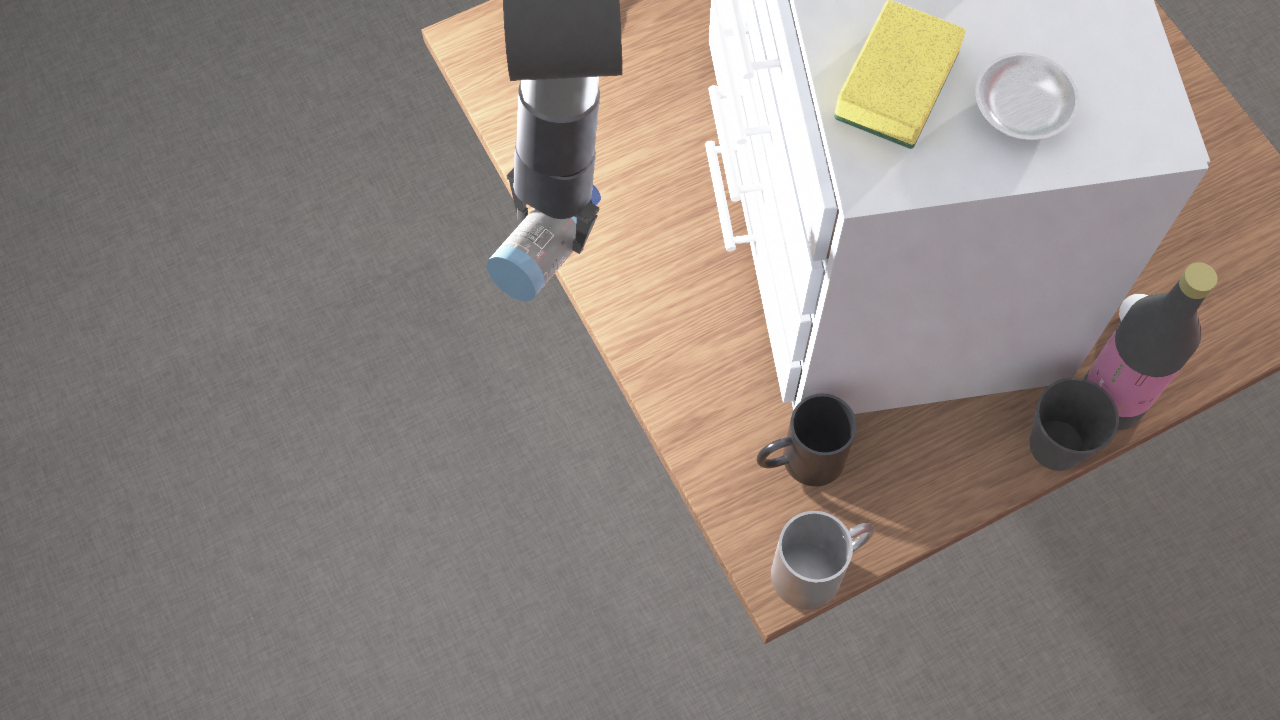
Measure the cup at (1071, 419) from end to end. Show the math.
True size ≈ 9.8 cm
Edges: (1030, 446), (1109, 395)
Size in the image = √((1109 − 1030)² + (446 − 395)²) = 94 px
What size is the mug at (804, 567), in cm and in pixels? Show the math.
True size ≈ 10.3 cm
Edges: (784, 600), (836, 518)
Size in the image = √((836 − 784)² + (600 − 518)²) = 97 px
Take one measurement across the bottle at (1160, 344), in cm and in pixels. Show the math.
True size ≈ 7.4 cm
Edges: (1124, 316), (1184, 363)
Size in the image = √((1184 − 1124)² + (363 − 316)²) = 76 px
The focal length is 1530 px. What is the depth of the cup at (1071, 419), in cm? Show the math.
Depth = focal length × true size ÷ size in the image = 1530 × 9.8 ÷ 94 = 159.5 cm
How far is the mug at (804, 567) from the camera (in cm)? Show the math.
Depth = focal length × true size ÷ size in the image = 1530 × 10.3 ÷ 97 = 162.5 cm
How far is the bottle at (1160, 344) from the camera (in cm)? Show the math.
Depth = focal length × true size ÷ size in the image = 1530 × 7.4 ÷ 76 = 149.0 cm
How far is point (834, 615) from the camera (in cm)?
250.5
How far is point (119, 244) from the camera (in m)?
2.790
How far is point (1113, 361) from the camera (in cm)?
157.9
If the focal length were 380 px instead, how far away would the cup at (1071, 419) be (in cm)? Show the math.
Depth = focal length × true size ÷ size in the image = 380 × 9.8 ÷ 94 = 39.6 cm
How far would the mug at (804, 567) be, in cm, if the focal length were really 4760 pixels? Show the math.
Depth = focal length × true size ÷ size in the image = 4760 × 10.3 ÷ 97 = 505.4 cm
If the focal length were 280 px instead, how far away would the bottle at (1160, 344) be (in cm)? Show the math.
Depth = focal length × true size ÷ size in the image = 280 × 7.4 ÷ 76 = 27.3 cm
